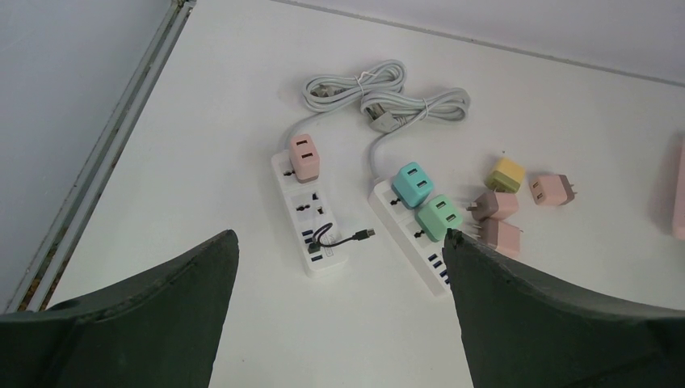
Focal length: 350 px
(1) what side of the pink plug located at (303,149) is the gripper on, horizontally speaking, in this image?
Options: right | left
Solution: right
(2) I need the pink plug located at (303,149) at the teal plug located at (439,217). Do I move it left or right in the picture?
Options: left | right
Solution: right
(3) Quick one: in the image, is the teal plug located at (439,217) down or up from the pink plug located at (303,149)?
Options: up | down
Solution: down
